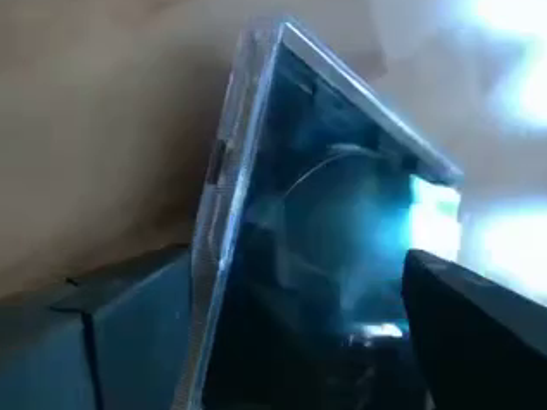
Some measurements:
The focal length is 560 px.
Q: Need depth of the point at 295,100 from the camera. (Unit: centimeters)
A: 11.5 cm or so.
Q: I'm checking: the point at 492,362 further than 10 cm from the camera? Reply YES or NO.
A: NO.
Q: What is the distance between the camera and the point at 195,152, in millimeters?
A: It's roughly 123 mm from the lens.
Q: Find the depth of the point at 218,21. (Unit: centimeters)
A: It's about 12.4 cm away.
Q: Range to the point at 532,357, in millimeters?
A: The point at 532,357 sits about 68 mm away.
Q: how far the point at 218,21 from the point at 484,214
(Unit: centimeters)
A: Close to 16.8 cm.
